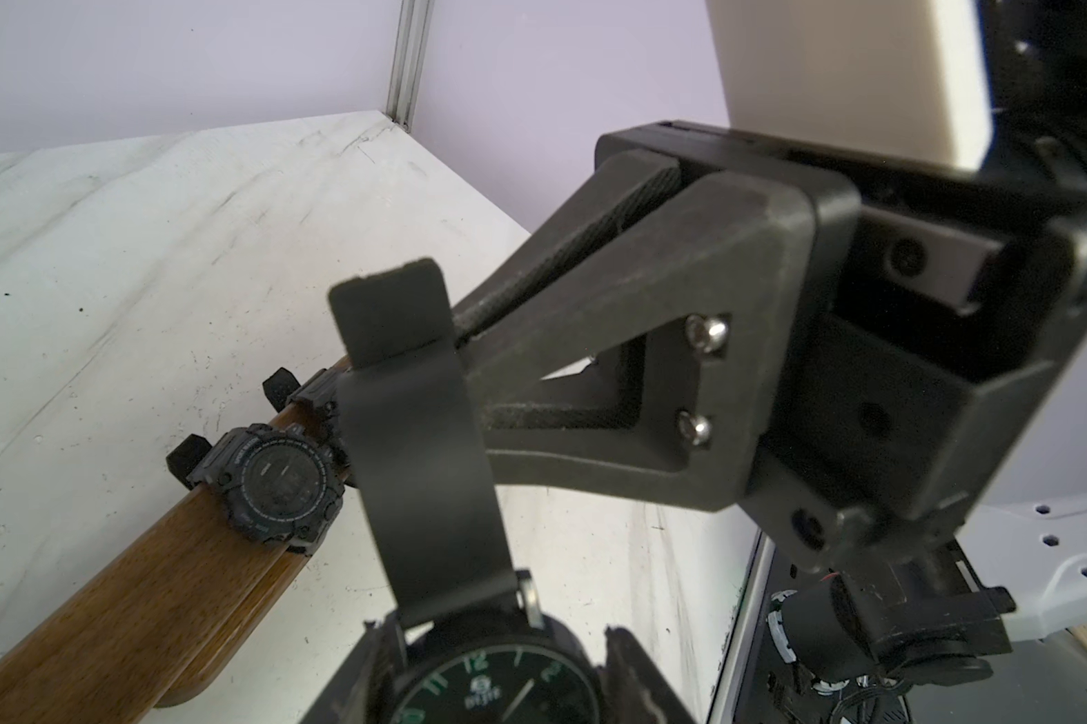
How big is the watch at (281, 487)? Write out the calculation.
Actual size ≈ 6.4 cm
Edge pixels: (219, 440), (330, 524)
Apparent size = √((330 - 219)² + (524 - 440)²) = 139 px
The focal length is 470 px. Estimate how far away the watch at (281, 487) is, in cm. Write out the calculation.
Depth = focal length × actual size / apparent size = 470 × 6.4 / 139 = 21.6 cm
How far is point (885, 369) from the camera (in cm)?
7.7
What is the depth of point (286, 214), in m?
0.49
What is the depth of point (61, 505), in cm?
26.9
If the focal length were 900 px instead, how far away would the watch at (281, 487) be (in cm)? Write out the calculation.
Depth = focal length × actual size / apparent size = 900 × 6.4 / 139 = 41.4 cm
